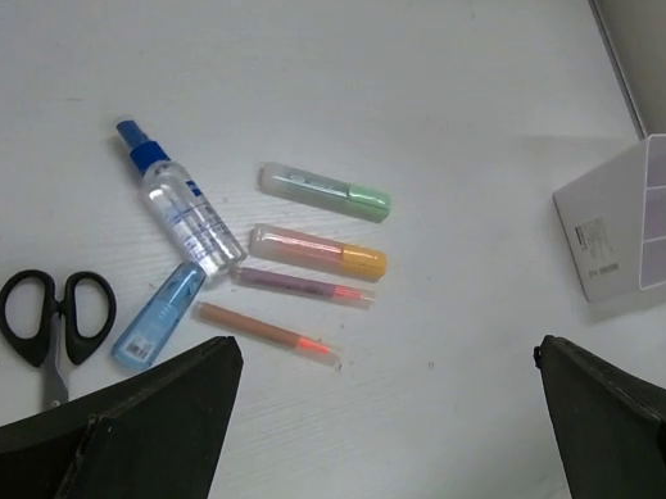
The longest side of the blue marker near (136,349) is approximately 0.08 metres.
From the camera's viewpoint, the farther of the green marker near (281,181) and the blue marker near (136,349) is the green marker.
